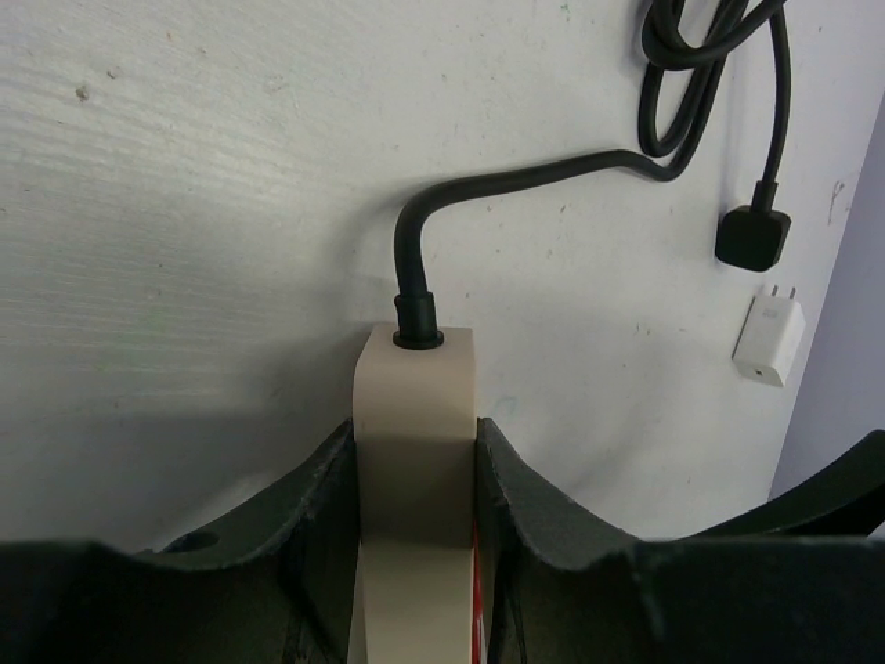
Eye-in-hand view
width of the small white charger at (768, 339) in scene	4.7 centimeters
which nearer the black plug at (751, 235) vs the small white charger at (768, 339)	the black plug
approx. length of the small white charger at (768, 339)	6.8 centimeters
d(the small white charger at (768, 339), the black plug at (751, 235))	11.5 centimeters
